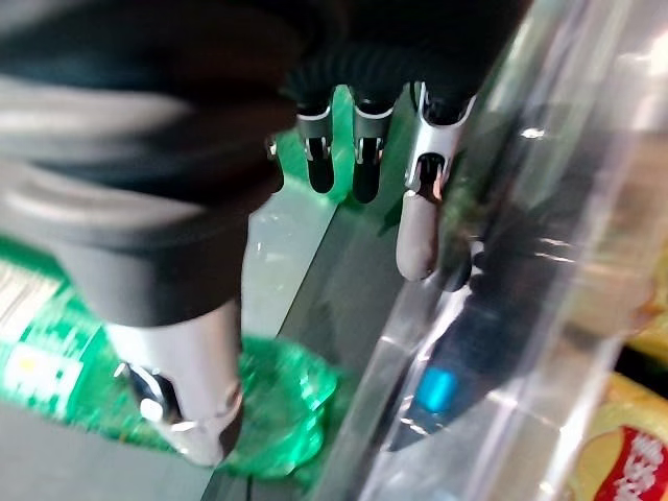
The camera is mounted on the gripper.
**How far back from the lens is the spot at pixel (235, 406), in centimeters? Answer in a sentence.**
Relative to the camera, the spot at pixel (235, 406) sits at a depth of 8.4 centimeters.

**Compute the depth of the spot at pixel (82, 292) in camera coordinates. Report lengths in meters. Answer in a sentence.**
Along the camera's viewing axis, the spot at pixel (82, 292) is 0.061 meters out.

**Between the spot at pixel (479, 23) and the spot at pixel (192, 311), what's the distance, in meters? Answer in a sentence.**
The 3D distance between the spot at pixel (479, 23) and the spot at pixel (192, 311) comes to 0.079 meters.

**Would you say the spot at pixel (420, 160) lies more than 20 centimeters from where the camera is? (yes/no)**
No.

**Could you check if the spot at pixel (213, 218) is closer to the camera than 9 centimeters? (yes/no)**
Yes.

